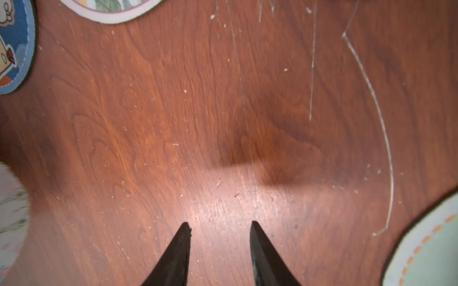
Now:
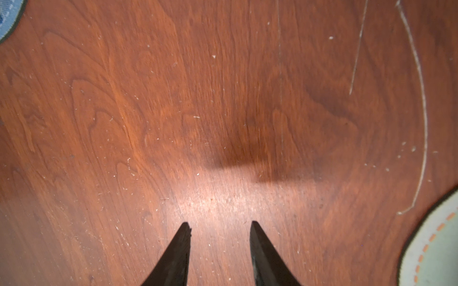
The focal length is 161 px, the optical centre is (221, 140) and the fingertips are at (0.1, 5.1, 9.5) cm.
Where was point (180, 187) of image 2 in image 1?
[167, 207]
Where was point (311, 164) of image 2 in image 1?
[282, 186]
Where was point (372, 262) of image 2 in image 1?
[353, 283]
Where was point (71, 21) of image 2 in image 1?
[70, 67]
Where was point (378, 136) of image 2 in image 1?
[343, 159]
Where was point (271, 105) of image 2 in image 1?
[239, 132]
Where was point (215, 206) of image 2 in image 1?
[199, 224]
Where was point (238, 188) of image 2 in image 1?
[217, 208]
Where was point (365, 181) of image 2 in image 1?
[335, 203]
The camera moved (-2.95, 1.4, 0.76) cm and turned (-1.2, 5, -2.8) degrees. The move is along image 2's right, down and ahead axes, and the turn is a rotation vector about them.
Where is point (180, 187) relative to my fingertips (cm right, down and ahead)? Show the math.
Match in image 1: (167, 207)
Lens distortion: small
Corrected for the turn = (167, 207) rotated by (1.2, -5, 2.8) degrees = (148, 202)
Shift in x = 148 - 180 = -32 px
Pixels from centre = 148 - 221 = -73 px
Depth = (focal length · move right - pixels from centre · move ahead) / shift = (161 · (-2.95) - (-73) · 0.76) / (-32) = (-474.95 - (-55.48)) / (-32) = -419.47 / (-32) = 13.1 cm
Right of the camera ≈ -3.4 cm
Down from the camera ≈ 3.5 cm
From the fingertips = (right, down, depth) - fingertips = (-3.4, 3.5, 13.1) - (0.1, 5.1, 9.5) = (-3.5, -1.6, 3.6) cm
Is that point where the fingertips would close? no
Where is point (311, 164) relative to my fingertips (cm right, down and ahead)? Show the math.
Match in image 1: (282, 186)
Lens distortion: small
Corrected for the turn = (282, 186) rotated by (1.2, -5, 2.8) degrees = (264, 184)
Shift in x = 264 - 311 = -47 px
Pixels from centre = 264 - 221 = 43 px
Depth = (focal length · move right - pixels from centre · move ahead) / shift = (161 · (-2.95) - 43 · 0.76) / (-47) = (-474.95 - 32.68) / (-47) = -507.63 / (-47) = 10.8 cm
Right of the camera = (x - centre x) · depth / focal length = (311 - 221) · 10.8 / 161 = 6.0 cm
Down from the camera = (y - centre y) · depth / focal length = (164 - 140) · 10.8 / 161 = 1.6 cm
From the fingertips = (right, down, depth) - fingertips = (6.0, 1.6, 10.8) - (0.1, 5.1, 9.5) = (5.9, -3.5, 1.3) cm
Is that point where the fingertips would close? no
